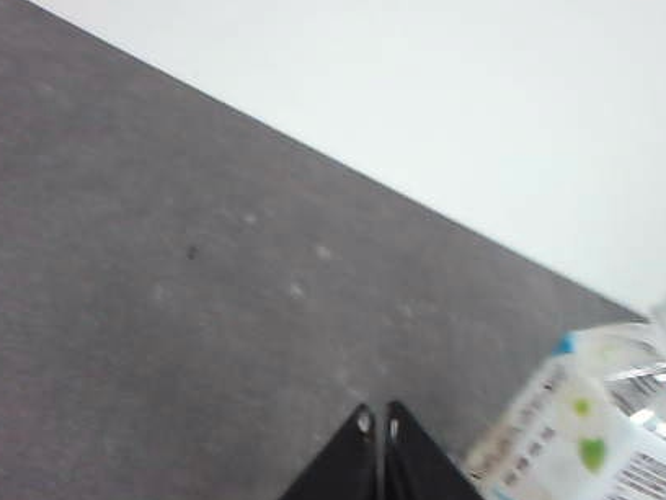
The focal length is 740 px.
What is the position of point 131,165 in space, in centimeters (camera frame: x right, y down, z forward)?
(-14.7, -6.2, 55.5)

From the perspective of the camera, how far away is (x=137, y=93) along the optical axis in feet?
2.156

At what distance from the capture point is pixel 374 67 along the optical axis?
0.680m

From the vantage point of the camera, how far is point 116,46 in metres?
0.701

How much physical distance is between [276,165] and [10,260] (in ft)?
1.002

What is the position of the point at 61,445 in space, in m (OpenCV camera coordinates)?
(-0.121, 0.087, 0.341)

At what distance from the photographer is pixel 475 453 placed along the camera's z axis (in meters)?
0.284

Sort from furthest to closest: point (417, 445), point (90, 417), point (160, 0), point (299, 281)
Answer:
point (160, 0) > point (299, 281) > point (90, 417) > point (417, 445)

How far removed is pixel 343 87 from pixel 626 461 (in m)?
0.507

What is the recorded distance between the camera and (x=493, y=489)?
269mm

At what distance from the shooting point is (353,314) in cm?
54.3

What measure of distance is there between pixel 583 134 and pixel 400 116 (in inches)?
6.79

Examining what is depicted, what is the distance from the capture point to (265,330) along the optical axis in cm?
47.7

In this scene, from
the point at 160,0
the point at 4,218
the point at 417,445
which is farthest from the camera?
the point at 160,0

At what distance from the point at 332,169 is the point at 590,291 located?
0.313 meters

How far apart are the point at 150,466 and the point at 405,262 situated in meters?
0.348

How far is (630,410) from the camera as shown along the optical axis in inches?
9.86

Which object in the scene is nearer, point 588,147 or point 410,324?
point 410,324

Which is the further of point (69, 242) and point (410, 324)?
point (410, 324)

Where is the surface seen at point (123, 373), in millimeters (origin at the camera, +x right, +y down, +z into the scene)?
(-108, 64, 391)

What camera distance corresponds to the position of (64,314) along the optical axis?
0.404 metres

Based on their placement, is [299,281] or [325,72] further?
[325,72]

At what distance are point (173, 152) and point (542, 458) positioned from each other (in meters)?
0.429
